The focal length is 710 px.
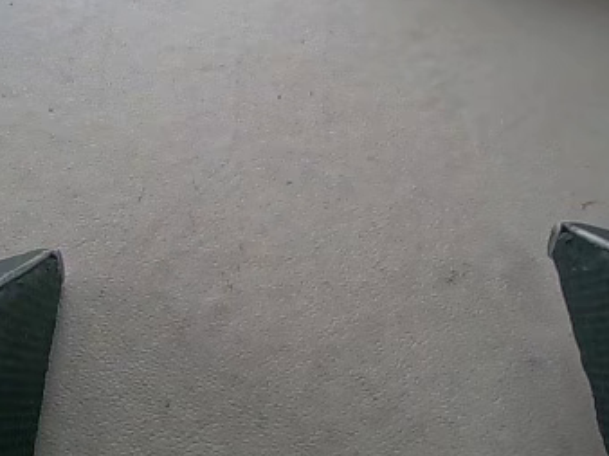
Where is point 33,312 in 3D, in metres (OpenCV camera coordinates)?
(-0.036, 0.011, 0.091)

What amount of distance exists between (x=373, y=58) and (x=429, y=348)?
0.218 feet

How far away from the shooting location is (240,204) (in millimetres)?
115

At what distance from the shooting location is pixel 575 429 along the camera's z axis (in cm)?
10.1

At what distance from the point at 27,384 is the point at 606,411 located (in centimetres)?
7.5

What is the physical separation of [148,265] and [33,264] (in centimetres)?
1.8

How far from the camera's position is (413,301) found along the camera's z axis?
0.354ft

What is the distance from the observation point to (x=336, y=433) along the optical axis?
0.094m

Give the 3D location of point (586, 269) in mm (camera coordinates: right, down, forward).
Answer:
(38, 6, 100)

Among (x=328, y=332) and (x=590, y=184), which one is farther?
(x=590, y=184)

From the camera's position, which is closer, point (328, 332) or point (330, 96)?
point (328, 332)

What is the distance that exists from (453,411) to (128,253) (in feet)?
0.171

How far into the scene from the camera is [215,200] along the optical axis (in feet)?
0.378

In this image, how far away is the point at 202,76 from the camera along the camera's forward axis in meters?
0.136

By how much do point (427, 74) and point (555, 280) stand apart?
51 millimetres

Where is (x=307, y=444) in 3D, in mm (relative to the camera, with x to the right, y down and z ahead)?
(0, 28, 93)

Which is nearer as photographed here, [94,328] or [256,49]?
[94,328]

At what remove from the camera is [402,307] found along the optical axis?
10.7 cm

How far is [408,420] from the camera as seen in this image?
0.096m

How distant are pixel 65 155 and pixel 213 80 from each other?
34mm

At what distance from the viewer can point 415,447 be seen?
94 millimetres
